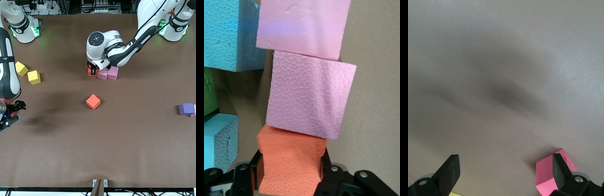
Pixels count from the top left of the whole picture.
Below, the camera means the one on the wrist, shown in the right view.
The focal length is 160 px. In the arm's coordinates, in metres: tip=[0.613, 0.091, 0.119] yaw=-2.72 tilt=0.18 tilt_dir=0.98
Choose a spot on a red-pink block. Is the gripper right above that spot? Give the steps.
Red-pink block: pixel (545, 173)
Going straight down, the gripper lands at: (520, 118)
Offset right in the image ≈ 0.045 m
Offset up in the image ≈ -0.080 m
Image right, in the arm's axes = (cos(yaw), sin(yaw)) = (cos(-2.72), sin(-2.72)) = (-0.912, -0.409)
Image up, in the arm's axes = (-sin(yaw), cos(yaw)) = (0.409, -0.912)
Move = offset right * image right + offset up * image up = 0.045 * (-0.912, -0.409) + (-0.080) * (0.409, -0.912) = (-0.074, 0.055) m
Goal = tip + move = (0.613, 0.091) + (-0.074, 0.055) = (0.539, 0.146) m
Length of the move = sqrt((-0.074)^2 + 0.055^2) = 0.092 m
Lined up (within 0.02 m)? 0.092 >= 0.02, so no
